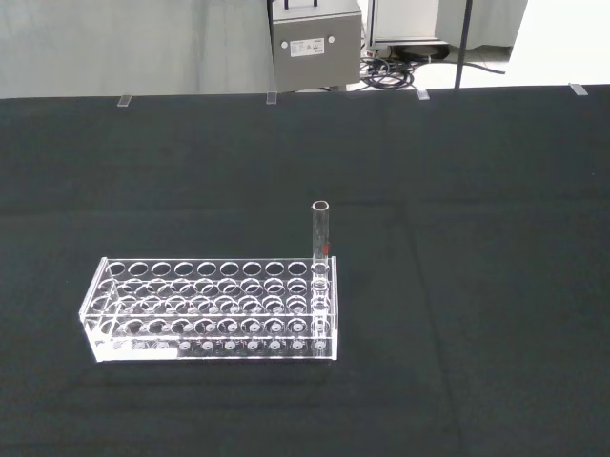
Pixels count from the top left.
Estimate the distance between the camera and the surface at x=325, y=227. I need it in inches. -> ~22.3 inches
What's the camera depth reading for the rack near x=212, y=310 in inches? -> ~25.3 inches
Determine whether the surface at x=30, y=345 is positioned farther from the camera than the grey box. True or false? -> false
